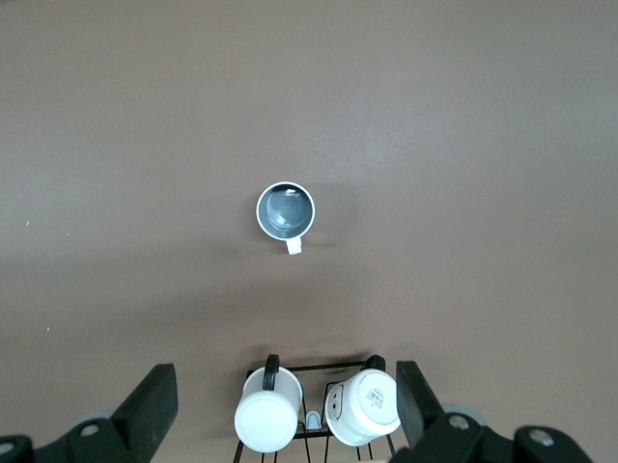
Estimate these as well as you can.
Between the surface at (407, 325) and the surface at (112, 434), how far is it in centimetres?
about 59.6 centimeters
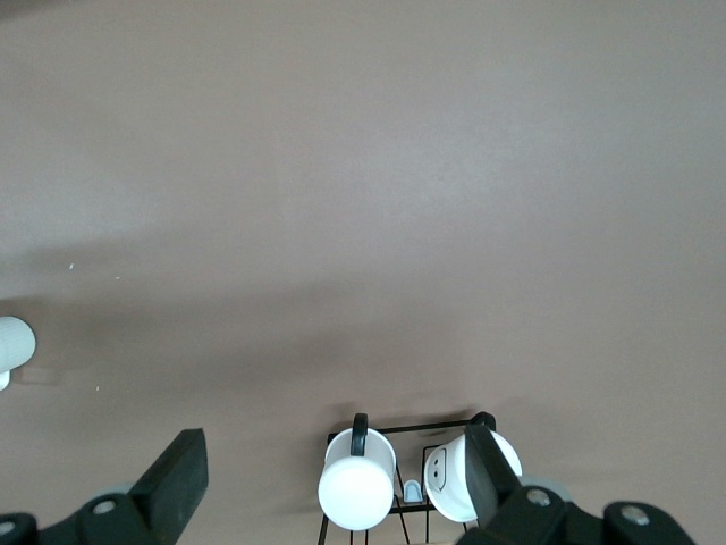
Between the surface at (497, 85) and the surface at (143, 68), how far is it in centimetres?
about 47.7 centimeters
